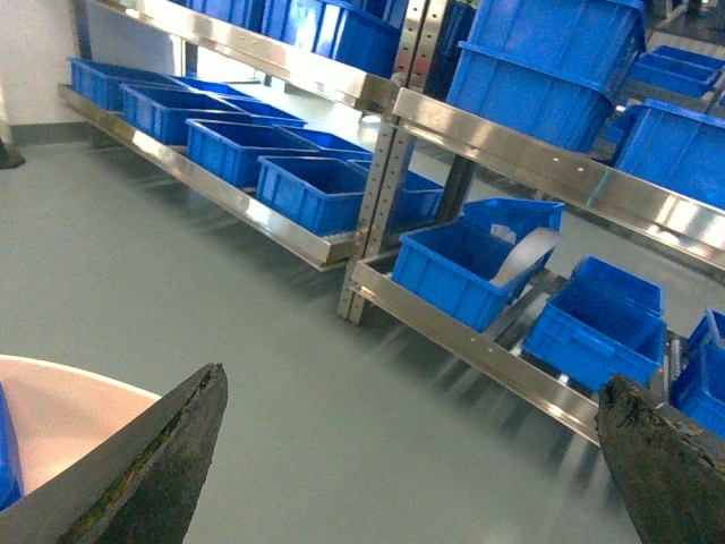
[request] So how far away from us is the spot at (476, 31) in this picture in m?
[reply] approx. 1.08 metres
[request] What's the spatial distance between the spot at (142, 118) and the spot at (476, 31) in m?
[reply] approx. 1.60 metres
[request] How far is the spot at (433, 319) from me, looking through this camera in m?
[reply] approx. 1.37 metres
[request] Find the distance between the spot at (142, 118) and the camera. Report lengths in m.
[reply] approx. 2.03 metres
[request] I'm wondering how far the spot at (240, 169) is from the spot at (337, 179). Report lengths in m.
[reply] approx. 0.46 metres
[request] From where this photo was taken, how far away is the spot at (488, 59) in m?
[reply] approx. 1.08 metres
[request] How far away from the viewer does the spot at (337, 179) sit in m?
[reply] approx. 2.04 metres
